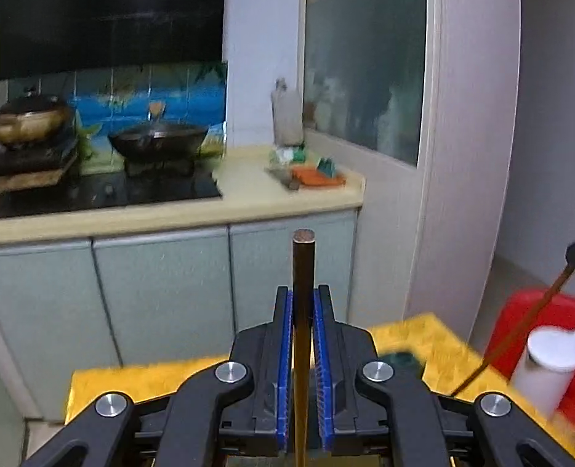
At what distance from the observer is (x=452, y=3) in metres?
0.666

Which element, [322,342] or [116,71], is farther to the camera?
[116,71]

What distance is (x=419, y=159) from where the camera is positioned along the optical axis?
82.4 centimetres

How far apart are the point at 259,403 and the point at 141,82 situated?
4.650 ft

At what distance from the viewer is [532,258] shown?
193.1cm

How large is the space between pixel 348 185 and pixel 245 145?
54.8 centimetres

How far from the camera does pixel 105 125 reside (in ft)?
4.146

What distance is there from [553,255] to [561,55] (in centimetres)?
113.0

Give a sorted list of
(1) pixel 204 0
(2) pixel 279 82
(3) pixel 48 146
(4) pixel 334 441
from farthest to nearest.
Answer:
(2) pixel 279 82, (1) pixel 204 0, (3) pixel 48 146, (4) pixel 334 441

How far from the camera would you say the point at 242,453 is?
0.070 metres

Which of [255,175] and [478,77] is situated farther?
[255,175]

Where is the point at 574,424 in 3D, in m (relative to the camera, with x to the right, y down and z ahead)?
(0.673, 0.473, 0.626)

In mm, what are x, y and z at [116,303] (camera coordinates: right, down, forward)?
(-466, 196, 953)

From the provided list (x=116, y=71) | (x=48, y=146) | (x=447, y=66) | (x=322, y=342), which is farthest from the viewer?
(x=116, y=71)

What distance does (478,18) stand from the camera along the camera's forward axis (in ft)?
2.295

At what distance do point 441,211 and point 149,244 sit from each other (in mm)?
731

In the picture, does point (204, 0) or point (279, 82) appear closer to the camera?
point (204, 0)

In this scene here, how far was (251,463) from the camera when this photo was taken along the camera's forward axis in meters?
0.299

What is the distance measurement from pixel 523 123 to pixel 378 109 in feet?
4.789

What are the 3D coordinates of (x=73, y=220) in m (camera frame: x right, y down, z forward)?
(-0.536, -0.023, 0.844)

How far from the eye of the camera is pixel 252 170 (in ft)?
4.234

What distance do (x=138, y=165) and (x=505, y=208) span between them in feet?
6.771

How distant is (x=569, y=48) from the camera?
4.677 feet
